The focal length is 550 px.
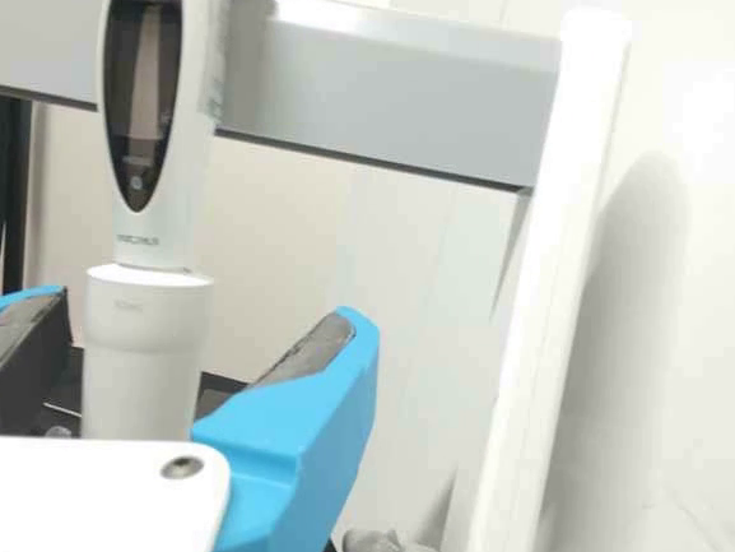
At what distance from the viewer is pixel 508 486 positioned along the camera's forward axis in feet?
0.581

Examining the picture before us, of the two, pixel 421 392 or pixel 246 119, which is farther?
pixel 421 392

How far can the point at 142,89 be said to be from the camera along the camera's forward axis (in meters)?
0.156

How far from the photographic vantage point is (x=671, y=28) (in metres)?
0.209

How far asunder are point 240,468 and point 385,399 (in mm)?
293

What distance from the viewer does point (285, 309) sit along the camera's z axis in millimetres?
1017

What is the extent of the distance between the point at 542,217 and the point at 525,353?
4.4 centimetres

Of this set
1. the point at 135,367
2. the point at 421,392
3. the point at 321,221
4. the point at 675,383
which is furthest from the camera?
the point at 321,221

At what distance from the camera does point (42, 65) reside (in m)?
0.188

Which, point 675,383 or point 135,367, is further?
point 675,383

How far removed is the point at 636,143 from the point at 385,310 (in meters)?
0.198

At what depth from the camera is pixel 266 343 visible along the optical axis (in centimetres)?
103.4

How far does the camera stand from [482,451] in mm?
182

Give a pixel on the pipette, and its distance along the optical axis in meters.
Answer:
(147,329), 0.160 meters

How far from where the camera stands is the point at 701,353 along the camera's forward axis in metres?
0.192

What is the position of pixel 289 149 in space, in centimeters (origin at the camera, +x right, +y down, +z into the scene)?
(-2.7, -4.5, 19.5)

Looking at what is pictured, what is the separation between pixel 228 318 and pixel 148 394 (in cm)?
89.3

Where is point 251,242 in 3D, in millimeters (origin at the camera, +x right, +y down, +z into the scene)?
(-210, -60, 1003)
